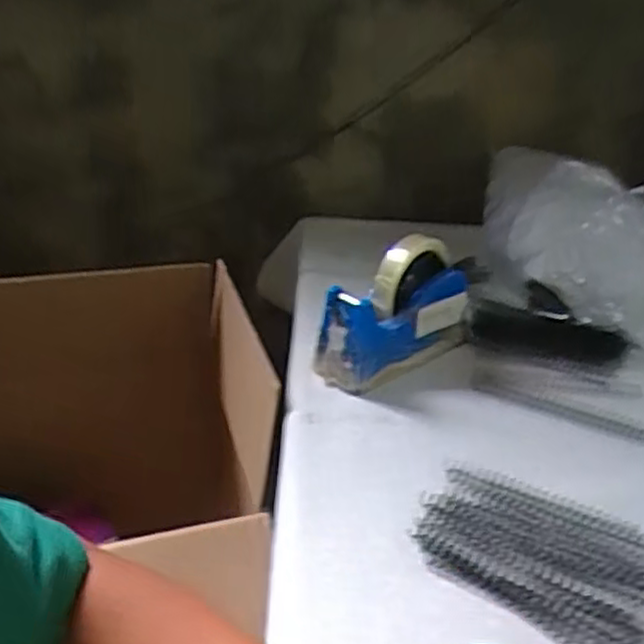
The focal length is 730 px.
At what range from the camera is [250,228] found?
1.168 m

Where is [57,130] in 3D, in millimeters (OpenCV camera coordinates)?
(-379, -274, 1041)

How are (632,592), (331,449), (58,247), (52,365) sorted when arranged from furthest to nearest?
(58,247) > (52,365) > (331,449) > (632,592)

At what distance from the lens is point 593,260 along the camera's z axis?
2.360 ft

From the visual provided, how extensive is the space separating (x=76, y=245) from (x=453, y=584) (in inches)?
32.64

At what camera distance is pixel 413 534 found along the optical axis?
19.97 inches

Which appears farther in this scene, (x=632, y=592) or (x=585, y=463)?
(x=585, y=463)

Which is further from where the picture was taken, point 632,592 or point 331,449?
point 331,449

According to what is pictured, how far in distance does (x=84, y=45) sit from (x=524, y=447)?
0.770 metres

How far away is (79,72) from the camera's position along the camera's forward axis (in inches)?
39.16

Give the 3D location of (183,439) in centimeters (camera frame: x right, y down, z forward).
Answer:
(-14.2, 12.1, 74.6)

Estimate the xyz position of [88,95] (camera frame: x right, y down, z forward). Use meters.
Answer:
(-0.324, -0.315, 1.009)

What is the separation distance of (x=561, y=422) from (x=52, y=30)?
81.0cm

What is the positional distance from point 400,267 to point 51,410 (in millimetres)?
390

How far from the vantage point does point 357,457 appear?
1.907 ft

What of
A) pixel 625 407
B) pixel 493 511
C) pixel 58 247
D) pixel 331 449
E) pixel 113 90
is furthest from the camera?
pixel 58 247

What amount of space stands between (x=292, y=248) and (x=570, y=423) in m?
0.598

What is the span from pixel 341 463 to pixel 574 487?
19.4 cm

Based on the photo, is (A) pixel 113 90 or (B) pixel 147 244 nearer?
(A) pixel 113 90

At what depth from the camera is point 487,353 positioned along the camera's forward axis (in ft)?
2.393

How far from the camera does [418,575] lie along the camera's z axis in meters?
0.477

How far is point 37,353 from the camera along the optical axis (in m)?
0.758

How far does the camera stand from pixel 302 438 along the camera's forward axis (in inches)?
23.82
